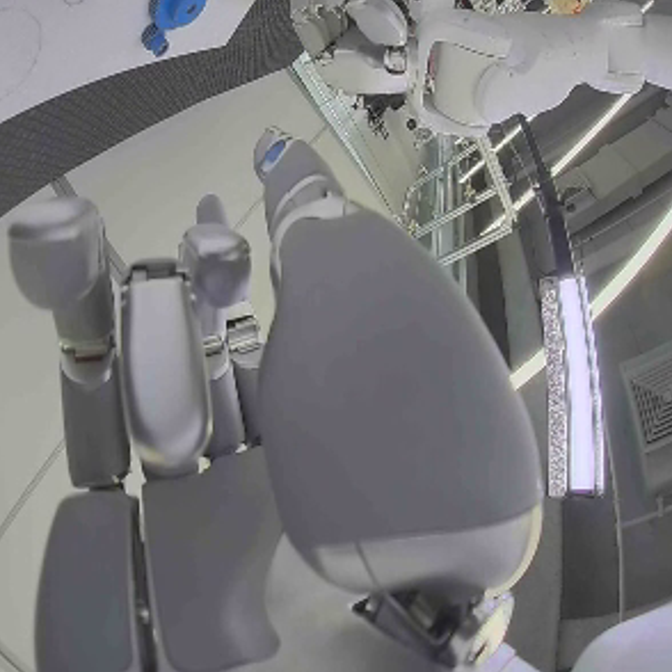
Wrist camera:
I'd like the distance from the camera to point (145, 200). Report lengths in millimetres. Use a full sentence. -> The range from the camera to point (145, 200) is 866 millimetres.
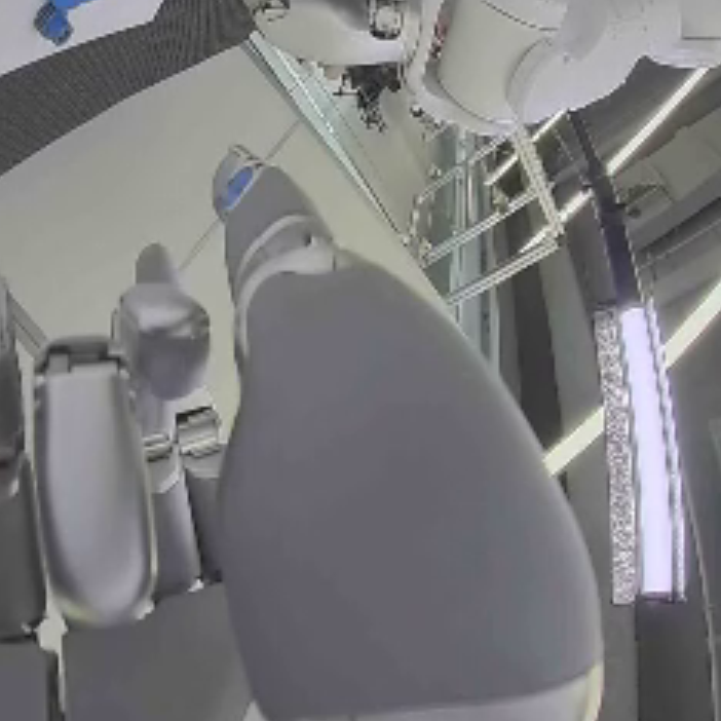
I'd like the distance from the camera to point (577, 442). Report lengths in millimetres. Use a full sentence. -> The range from the camera to point (577, 442) is 1545 millimetres.
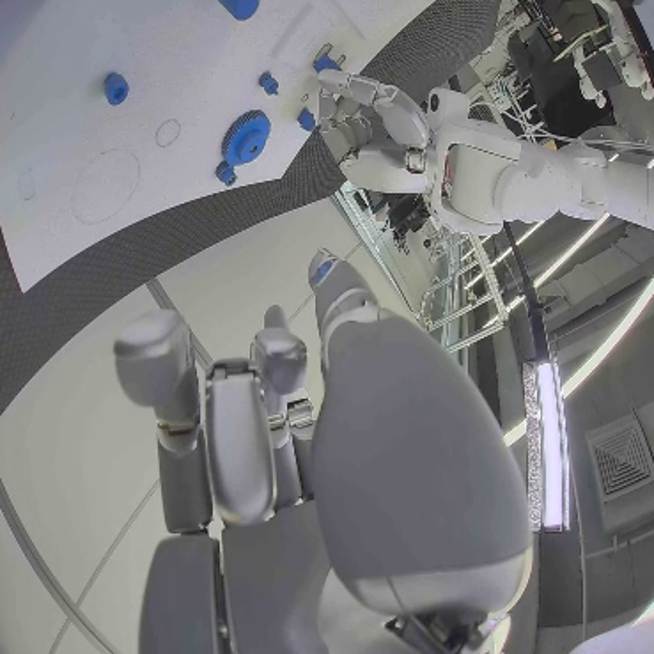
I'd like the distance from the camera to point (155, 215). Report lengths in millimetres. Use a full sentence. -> The range from the camera to point (155, 215) is 233 millimetres.
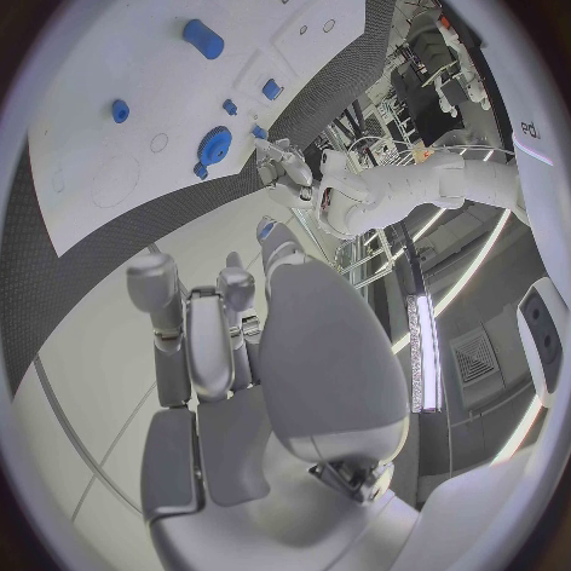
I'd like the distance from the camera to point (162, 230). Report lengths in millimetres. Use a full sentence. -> The range from the camera to point (162, 230) is 297 millimetres.
